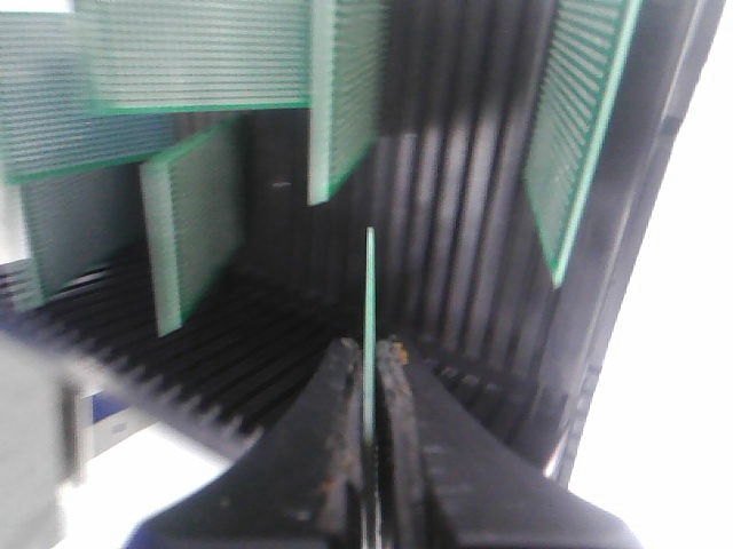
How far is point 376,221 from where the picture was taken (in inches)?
8.73

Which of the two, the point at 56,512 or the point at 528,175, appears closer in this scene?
the point at 528,175

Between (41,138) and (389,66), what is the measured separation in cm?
13.4

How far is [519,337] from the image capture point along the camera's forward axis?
209 millimetres

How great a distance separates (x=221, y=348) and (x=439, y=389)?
0.475ft

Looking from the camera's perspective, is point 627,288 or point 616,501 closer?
point 627,288

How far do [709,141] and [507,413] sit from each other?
4.54 inches

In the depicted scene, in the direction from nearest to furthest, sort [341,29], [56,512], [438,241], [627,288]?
1. [341,29]
2. [627,288]
3. [438,241]
4. [56,512]

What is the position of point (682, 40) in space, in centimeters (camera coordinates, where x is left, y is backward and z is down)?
(-8.4, -15.1, -5.6)

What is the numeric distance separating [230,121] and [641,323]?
17.6cm

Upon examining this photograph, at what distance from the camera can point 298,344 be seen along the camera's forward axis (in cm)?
23.4

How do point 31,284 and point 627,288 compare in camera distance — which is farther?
point 31,284

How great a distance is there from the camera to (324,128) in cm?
13.6

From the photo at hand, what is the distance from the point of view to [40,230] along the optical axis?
228 mm

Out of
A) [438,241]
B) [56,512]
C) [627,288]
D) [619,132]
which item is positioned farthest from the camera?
[56,512]

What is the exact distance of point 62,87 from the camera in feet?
0.701

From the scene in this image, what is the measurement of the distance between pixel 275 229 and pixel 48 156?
3.60 inches

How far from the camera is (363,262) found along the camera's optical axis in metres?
0.231

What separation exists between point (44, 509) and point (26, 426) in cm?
9.2

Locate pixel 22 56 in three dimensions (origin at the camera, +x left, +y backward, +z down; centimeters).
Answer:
(12.2, -19.9, -6.8)

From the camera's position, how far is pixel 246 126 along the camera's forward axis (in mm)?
238

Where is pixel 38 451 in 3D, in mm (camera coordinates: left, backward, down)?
(269, -463, 165)

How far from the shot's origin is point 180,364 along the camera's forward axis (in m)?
0.211
